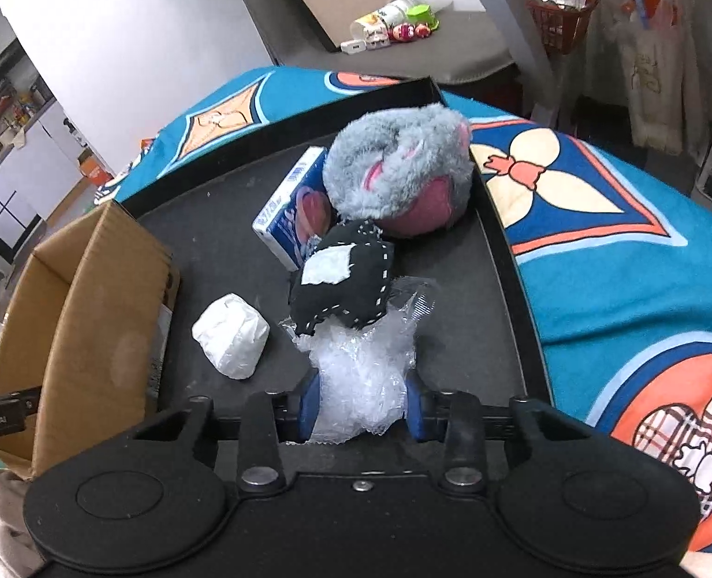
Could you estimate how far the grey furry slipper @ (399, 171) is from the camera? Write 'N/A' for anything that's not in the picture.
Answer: approx. 6.8 in
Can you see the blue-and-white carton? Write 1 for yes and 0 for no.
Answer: 1
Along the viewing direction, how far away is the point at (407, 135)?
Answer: approx. 7.0 in
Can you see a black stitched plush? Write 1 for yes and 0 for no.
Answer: 1
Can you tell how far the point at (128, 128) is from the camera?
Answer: approx. 44.3 in
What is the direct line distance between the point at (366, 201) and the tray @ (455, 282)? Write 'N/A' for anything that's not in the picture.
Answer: approx. 2.7 in
